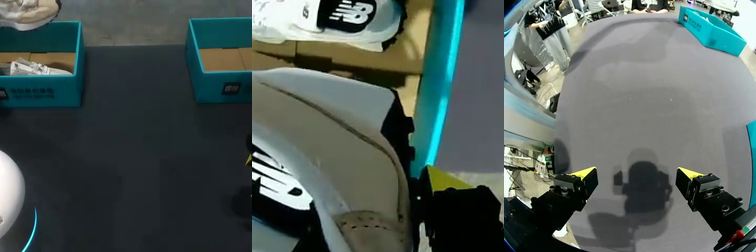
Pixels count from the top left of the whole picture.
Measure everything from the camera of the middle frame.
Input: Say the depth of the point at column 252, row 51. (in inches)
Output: roughly 13.9in
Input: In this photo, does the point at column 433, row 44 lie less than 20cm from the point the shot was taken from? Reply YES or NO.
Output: NO
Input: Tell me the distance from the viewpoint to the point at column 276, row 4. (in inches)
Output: roughly 9.6in
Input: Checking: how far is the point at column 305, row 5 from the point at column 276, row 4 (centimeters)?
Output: roughly 5.7cm
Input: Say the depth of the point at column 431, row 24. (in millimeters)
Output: roughly 310mm
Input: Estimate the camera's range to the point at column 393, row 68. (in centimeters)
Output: roughly 34.8cm
